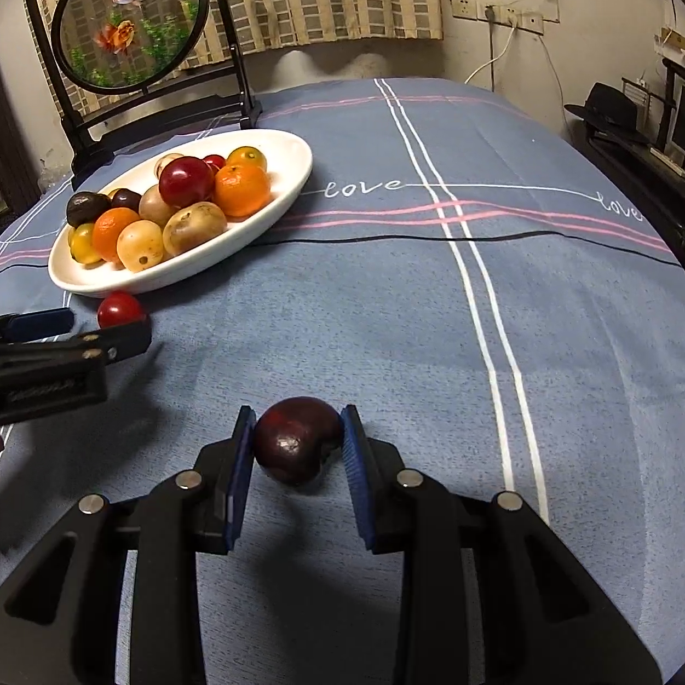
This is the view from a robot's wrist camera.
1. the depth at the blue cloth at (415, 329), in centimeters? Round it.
16 centimeters
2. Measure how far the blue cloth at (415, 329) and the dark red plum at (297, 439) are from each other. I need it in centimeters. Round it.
9 centimeters
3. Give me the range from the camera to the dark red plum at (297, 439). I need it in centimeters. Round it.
10 centimeters
